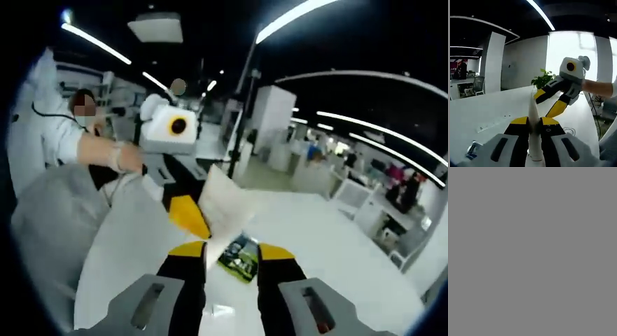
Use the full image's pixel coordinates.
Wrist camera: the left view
**Report the depth value at the small dark green packet at pixel (x=240, y=255). [m] Format: JSON**
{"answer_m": 0.360}

**Work out how much farther the table at pixel (x=329, y=245) lies from the camera than point (x=245, y=250) does. [m] Format: JSON**
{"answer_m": 0.071}

**in the picture how much farther away point (x=291, y=117) is than point (x=190, y=221)
[m] Format: JSON**
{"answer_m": 4.131}

**What's farther from the viewpoint: point (x=163, y=126) or point (x=314, y=178)? Format: JSON**
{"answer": "point (x=314, y=178)"}

**Find which of point (x=166, y=182) and point (x=280, y=57) lies farther from the camera. Format: JSON**
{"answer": "point (x=280, y=57)"}

